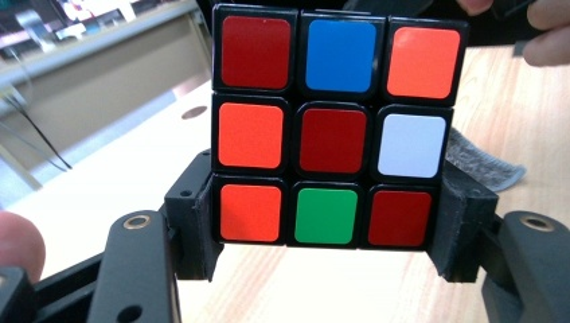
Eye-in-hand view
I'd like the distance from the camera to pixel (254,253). Approximately 23.3 cm.
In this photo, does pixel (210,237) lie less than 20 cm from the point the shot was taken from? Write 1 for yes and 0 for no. 1
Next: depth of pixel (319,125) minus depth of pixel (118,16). Looks like -150.2 cm.
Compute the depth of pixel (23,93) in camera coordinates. 117.0 cm or so.
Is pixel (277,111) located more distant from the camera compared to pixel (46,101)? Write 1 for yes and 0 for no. 0
